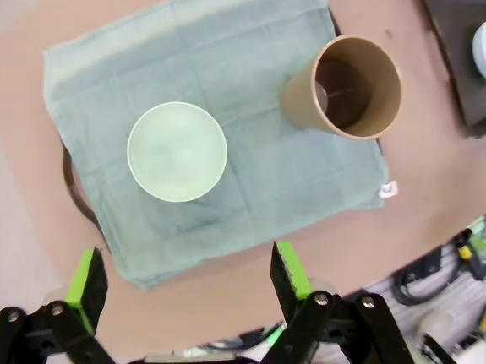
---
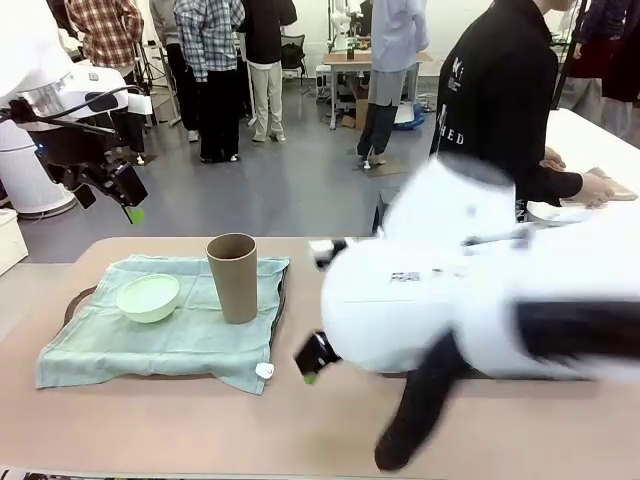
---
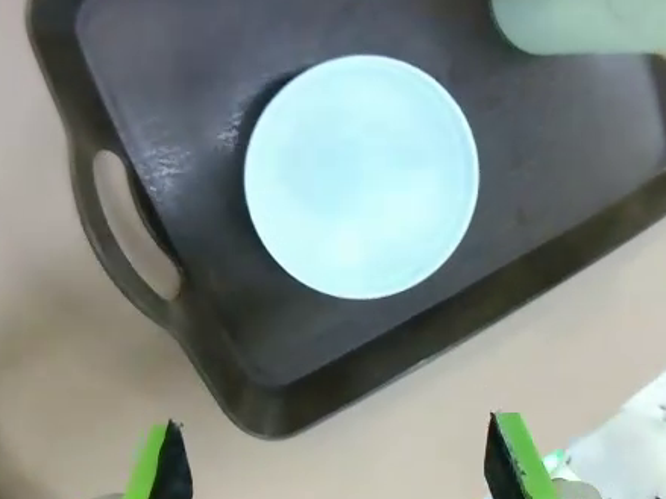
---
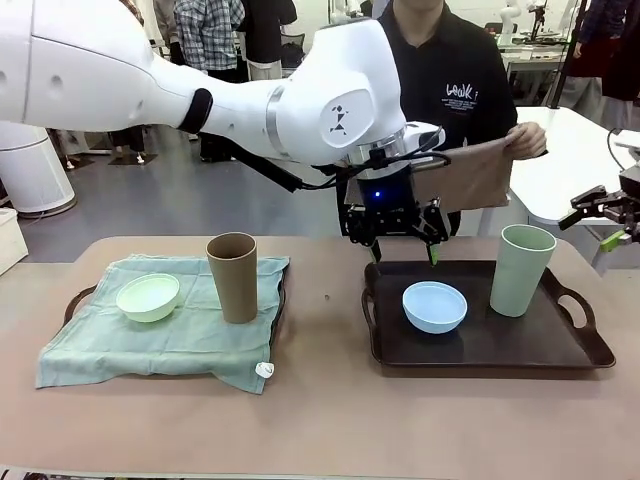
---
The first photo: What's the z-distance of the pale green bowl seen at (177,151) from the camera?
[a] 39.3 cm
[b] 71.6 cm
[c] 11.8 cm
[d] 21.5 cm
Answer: a
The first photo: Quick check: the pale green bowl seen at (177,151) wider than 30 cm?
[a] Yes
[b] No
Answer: b
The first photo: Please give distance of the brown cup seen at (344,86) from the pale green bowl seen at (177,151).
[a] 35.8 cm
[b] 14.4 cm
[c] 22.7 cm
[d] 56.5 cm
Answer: c
